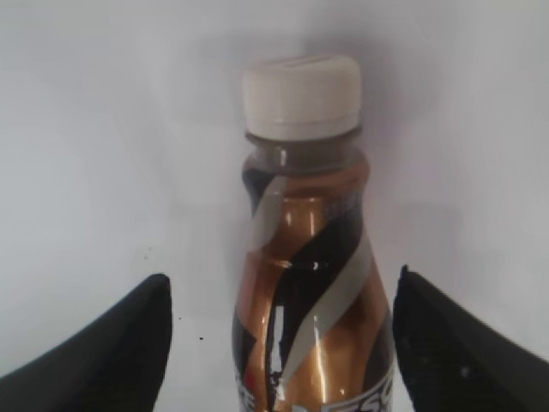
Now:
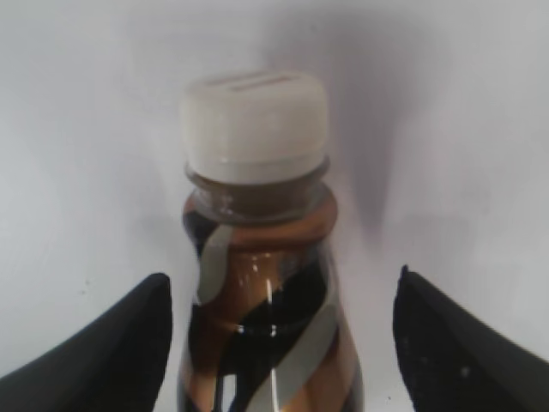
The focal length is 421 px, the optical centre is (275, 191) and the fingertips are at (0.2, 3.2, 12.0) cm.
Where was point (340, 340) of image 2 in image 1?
[371, 282]
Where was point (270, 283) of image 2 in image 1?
[314, 225]
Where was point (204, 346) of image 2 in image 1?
[259, 284]
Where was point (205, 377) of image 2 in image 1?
[259, 311]
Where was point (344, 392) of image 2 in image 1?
[376, 329]
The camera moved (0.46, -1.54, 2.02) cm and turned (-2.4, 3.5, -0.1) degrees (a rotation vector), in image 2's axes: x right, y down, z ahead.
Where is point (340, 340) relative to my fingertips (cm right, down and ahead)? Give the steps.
In image 1: (371, 282)
Lens distortion: small
With the camera's turn undone = (371, 282) rotated by (2.4, -3.5, 0.1) degrees = (343, 263)
Disparity in y = 263 − 340 = -77 px
Pixels from centre = 263 − 191 = 72 px
Depth = (focal length × move down − pixels from centre × move ahead) / disparity = (421 × (-1.54) − 72 × 2.02) / (-77) = (-648.34 − 145.44) / (-77) = -793.78 / (-77) = 10.3 cm
Right of the camera = (x − centre x) × depth / focal length = (340 − 275) × 10.3 / 421 = 1.6 cm
Down from the camera = (y − centre y) × depth / focal length = (340 − 191) × 10.3 / 421 = 3.6 cm
From the fingertips = (right, down, depth) − fingertips = (1.6, 3.6, 10.3) − (0.2, 3.2, 12.0) = (1.4, 0.4, -1.7) cm
Is that point where the fingertips would close? yes
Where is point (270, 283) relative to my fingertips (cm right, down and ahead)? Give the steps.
In image 1: (314, 225)
Lens distortion: small
With the camera's turn undone = (314, 225) rotated by (2.4, -3.5, 0.1) degrees = (288, 207)
Disparity in y = 207 − 283 = -76 px
Pixels from centre = 207 − 191 = 16 px
Depth = (focal length × move down − pixels from centre × move ahead) / disparity = (421 × (-1.54) − 16 × 2.02) / (-76) = (-648.34 − 32.32) / (-76) = -680.66 / (-76) = 9.0 cm
Right of the camera = (x − centre x) × depth / focal length = (270 − 275) × 9.0 / 421 = -0.1 cm
Down from the camera = (y − centre y) × depth / focal length = (283 − 191) × 9.0 / 421 = 2.0 cm
From the fingertips = (right, down, depth) − fingertips = (-0.1, 2.0, 9.0) − (0.2, 3.2, 12.0) = (-0.3, -1.2, -3.0) cm
Is that point where the fingertips would close? no
